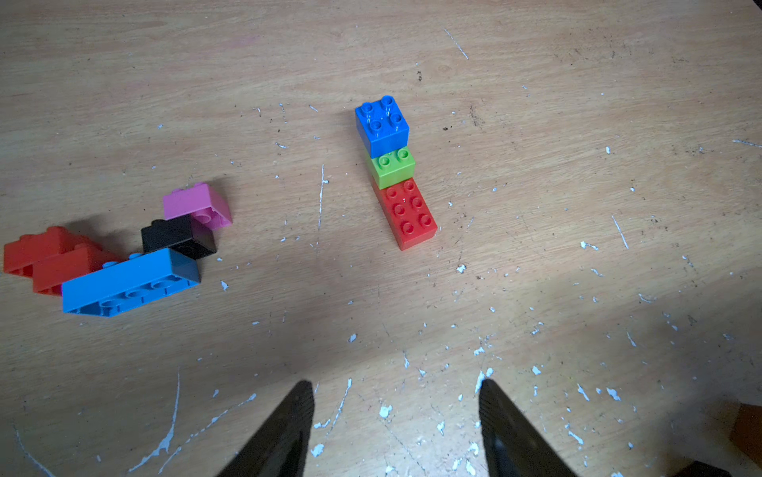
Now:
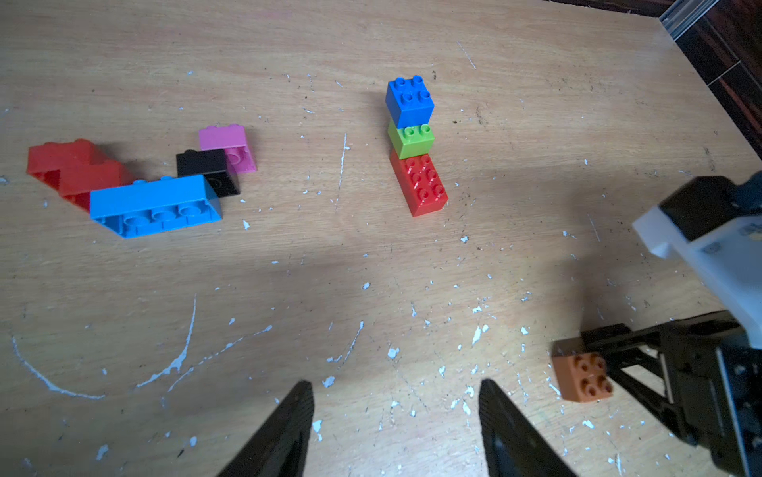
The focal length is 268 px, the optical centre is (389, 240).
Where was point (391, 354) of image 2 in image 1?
[383, 413]
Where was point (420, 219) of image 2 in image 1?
[409, 252]
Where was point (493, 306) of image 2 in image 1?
[498, 344]
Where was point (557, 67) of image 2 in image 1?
[568, 37]
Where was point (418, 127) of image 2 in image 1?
[394, 152]
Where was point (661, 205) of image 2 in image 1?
moved
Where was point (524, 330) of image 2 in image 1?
[536, 370]
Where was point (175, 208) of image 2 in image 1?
[147, 285]
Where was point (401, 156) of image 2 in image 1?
[381, 186]
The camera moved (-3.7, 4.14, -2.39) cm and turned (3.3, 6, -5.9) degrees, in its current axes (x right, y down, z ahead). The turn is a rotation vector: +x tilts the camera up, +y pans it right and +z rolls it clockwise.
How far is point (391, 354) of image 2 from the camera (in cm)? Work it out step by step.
Same point in image 1: (383, 413)
Lens distortion: small, but non-square pixels can throw off triangulation
Depth by eye ≈ 20.4 cm
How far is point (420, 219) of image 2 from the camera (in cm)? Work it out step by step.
Same point in image 1: (409, 252)
Lens distortion: small
With the camera's turn undone = (409, 252) rotated by (-3.3, -6, 5.9) degrees = (379, 268)
Disparity in y = 268 - 219 = 49 px
Pixels from centre = 268 - 240 = 28 px
Depth = (focal length × move down - pixels from centre × move ahead) / disparity = (268 × 4.14 - 28 × (-2.39)) / 49 = (1109.52 - (-66.92)) / 49 = 1176.44 / 49 = 24.0 cm
